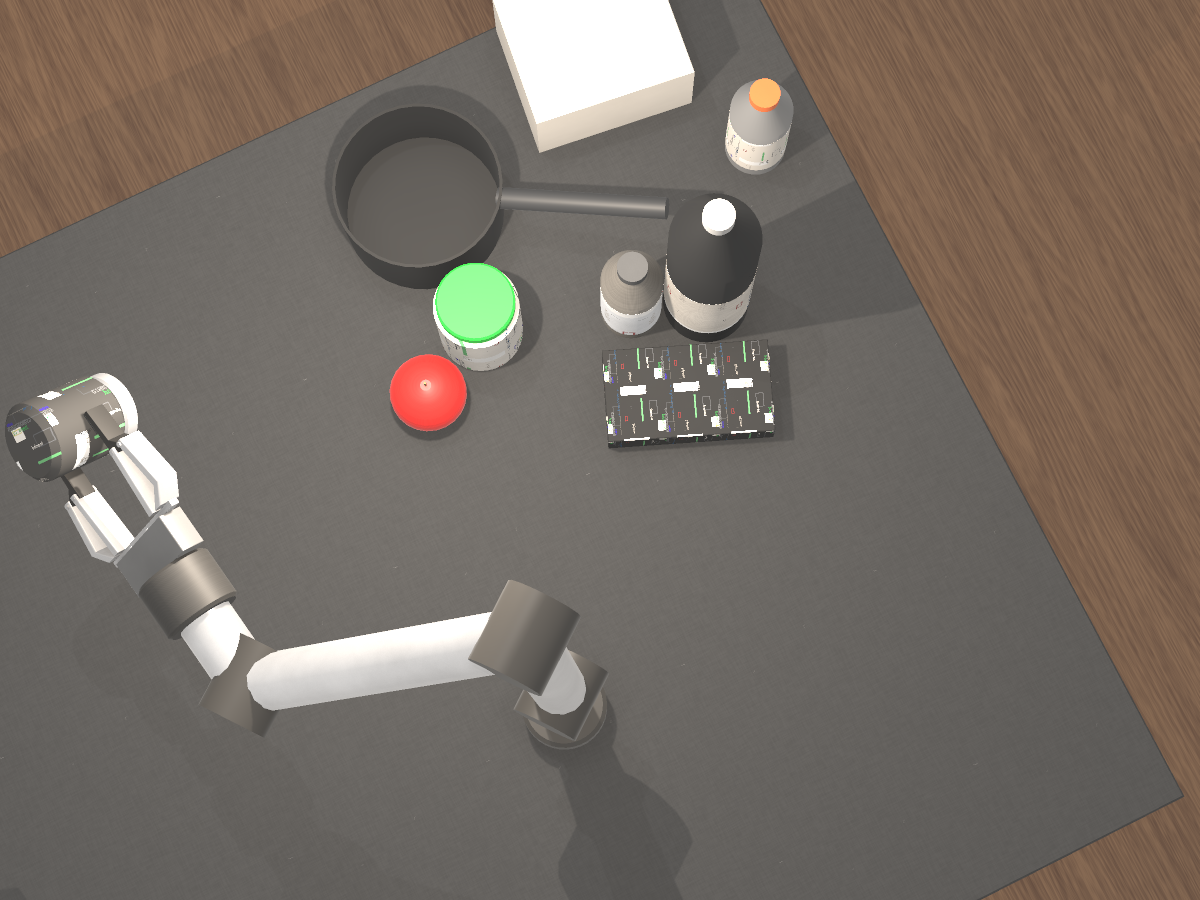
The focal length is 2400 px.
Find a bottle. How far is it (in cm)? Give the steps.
Location: (631, 293)
Endpoints: (601, 294), (661, 294)
Span in the image = 661 − 601 = 60 px
Real span ≈ 5.9 cm
Distance from the camera = focal length × real span ÷ span in the image = 2400 × 5.9 ÷ 60 = 236.0 cm
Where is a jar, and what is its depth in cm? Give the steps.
Location: (478, 316)
Endpoints: (437, 327), (519, 306)
Span in the image = √((519 − 437)² + (327 − 306)²) = 85 px
Real span ≈ 8.2 cm
Distance from the camera = focal length × real span ÷ span in the image = 2400 × 8.2 ÷ 85 = 231.5 cm
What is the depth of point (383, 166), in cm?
249.3
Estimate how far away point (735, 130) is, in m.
2.40
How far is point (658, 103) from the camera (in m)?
2.47
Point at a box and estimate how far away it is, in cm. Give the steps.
Location: (688, 393)
Endpoints: (605, 399), (771, 388)
Span in the image = √((771 − 605)² + (399 − 388)²) = 166 px
Real span ≈ 16.7 cm
Distance from the camera = focal length × real span ÷ span in the image = 2400 × 16.7 ÷ 166 = 241.4 cm
